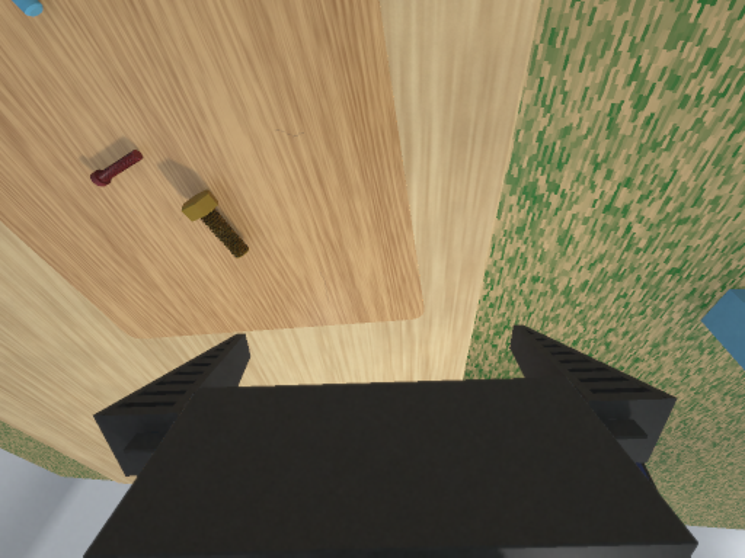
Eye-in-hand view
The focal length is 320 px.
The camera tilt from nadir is 42 degrees.
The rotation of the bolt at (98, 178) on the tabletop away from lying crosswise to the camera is 26 degrees.
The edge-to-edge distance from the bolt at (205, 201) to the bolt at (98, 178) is 1.2in.
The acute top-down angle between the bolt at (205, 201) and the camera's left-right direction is 65 degrees.
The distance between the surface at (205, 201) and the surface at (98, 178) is 2.7in.
